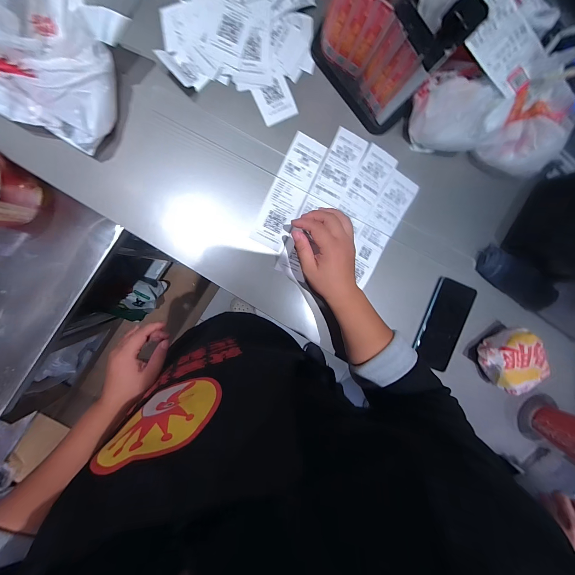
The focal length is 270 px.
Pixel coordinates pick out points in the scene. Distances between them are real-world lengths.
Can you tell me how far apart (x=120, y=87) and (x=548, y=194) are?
0.741 meters

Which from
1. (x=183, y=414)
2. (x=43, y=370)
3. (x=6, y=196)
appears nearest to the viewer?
(x=183, y=414)

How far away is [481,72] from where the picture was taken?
14.37 inches

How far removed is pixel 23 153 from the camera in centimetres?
36.7

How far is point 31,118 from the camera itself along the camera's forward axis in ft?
1.107

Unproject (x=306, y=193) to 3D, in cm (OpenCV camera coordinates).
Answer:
(2.9, -15.3, 43.4)

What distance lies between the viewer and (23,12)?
0.322m

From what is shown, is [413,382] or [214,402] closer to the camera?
[214,402]

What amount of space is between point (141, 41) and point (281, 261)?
388 millimetres

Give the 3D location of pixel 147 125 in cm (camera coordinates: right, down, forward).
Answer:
(-20.7, -24.0, 39.0)

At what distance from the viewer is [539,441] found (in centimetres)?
54.0

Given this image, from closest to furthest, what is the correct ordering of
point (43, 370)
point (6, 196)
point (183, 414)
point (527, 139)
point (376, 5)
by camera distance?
point (183, 414), point (376, 5), point (6, 196), point (527, 139), point (43, 370)

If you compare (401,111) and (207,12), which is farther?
(401,111)

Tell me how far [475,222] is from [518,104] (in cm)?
20.9

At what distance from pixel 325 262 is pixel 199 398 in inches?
8.28

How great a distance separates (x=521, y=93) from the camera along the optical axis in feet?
1.191

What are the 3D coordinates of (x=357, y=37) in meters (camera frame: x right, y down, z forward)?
(0.092, -0.333, 0.356)

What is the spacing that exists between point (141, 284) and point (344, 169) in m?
0.809

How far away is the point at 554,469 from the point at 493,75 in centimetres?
69.1

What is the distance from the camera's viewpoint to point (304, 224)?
1.149 feet

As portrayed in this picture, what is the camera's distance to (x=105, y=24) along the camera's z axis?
1.012 feet

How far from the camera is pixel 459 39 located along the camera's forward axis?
0.994ft

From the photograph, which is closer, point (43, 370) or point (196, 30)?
point (196, 30)
